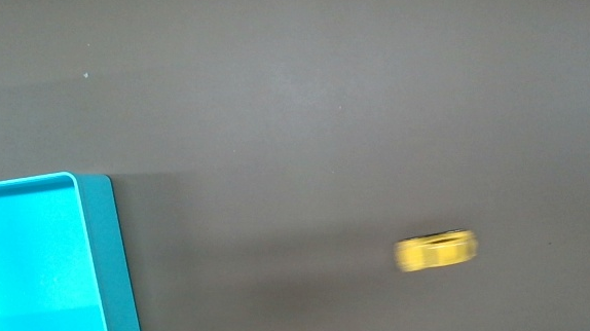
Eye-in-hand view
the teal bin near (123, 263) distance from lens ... 59 cm
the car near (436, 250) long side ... 12 cm
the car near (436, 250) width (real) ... 5 cm
